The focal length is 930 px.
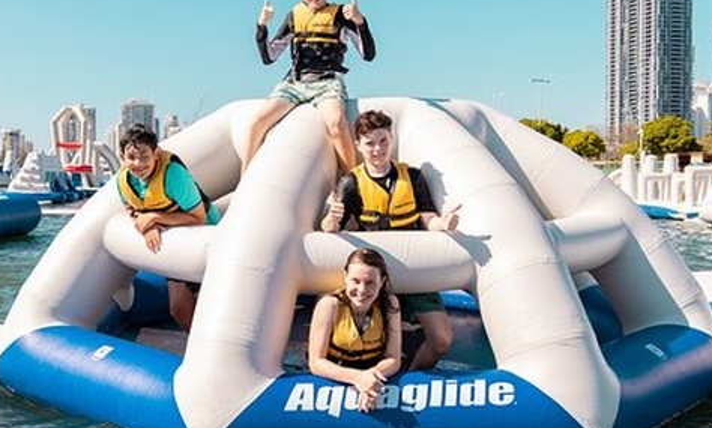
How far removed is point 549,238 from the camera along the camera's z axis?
484cm

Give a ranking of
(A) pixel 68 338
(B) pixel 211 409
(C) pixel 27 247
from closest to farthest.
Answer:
(B) pixel 211 409
(A) pixel 68 338
(C) pixel 27 247

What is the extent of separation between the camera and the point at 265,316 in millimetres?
4387

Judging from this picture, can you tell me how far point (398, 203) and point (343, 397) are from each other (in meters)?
1.21

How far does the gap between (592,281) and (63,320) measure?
3.67 meters

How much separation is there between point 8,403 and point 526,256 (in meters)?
3.01

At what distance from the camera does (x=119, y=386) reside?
14.9 ft

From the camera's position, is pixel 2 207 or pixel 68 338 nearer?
pixel 68 338

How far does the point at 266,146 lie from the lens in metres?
5.25

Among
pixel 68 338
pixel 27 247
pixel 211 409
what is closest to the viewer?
pixel 211 409

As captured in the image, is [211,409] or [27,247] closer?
[211,409]

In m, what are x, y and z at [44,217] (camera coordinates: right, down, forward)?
(-8.64, 0.09, 25.14)

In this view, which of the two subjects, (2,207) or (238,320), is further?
(2,207)

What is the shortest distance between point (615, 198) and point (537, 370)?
181 centimetres

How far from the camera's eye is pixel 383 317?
448 centimetres

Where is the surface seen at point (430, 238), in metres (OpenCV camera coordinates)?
(0.37, 0.12, 4.74)

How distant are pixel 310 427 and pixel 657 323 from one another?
7.96 ft

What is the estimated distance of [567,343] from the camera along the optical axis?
442 cm

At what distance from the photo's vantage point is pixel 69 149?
104 ft

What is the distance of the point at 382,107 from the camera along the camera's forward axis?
5666 mm

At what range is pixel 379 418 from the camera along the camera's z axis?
4.17 metres

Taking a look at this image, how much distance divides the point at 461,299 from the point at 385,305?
2.96m

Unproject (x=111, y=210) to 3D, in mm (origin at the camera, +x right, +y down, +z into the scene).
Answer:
(-1487, -17, 5558)
